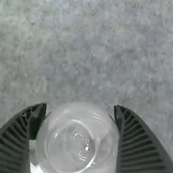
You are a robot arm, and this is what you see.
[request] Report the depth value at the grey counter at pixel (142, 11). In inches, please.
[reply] 9.6 inches
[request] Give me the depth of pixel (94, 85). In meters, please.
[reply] 0.218 meters
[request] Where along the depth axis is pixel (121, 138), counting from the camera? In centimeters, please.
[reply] 10.8 centimeters
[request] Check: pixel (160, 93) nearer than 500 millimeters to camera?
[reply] yes
